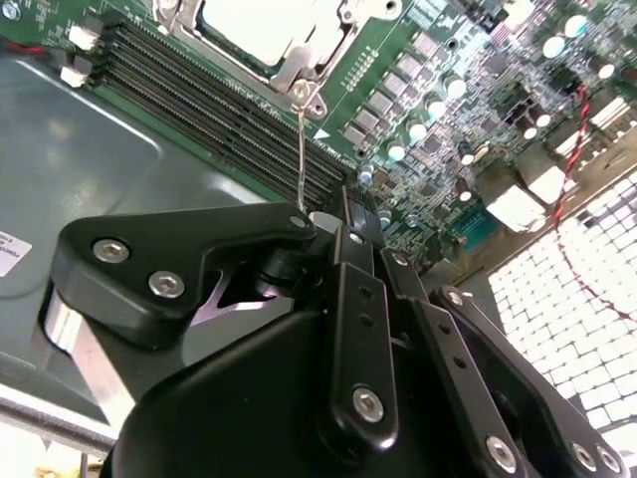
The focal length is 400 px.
nearest pick (pixel x=261, y=42, pixel x=368, y=266) ... Pixel x=368, y=266.
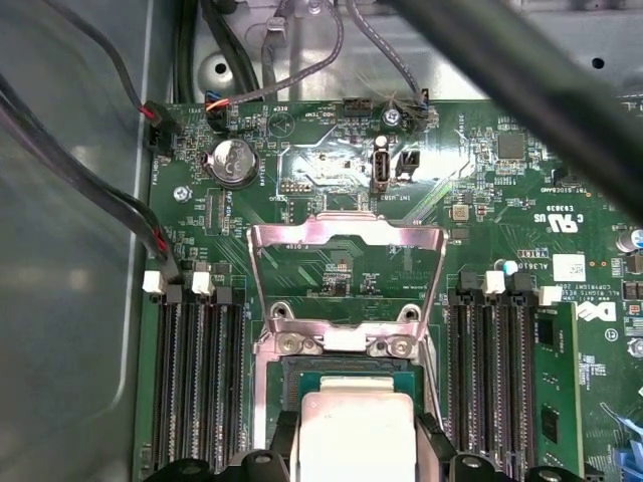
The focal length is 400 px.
nearest pick (pixel x=28, y=169, pixel x=106, y=34) ... Pixel x=28, y=169.
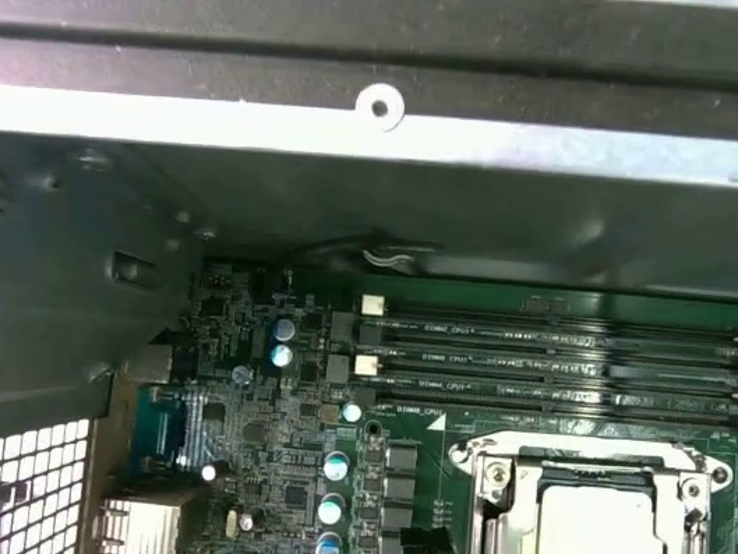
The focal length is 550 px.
nearest pick (the small capacitors located at x=332, y=468, the case wall located at x=355, y=133) ... The case wall.
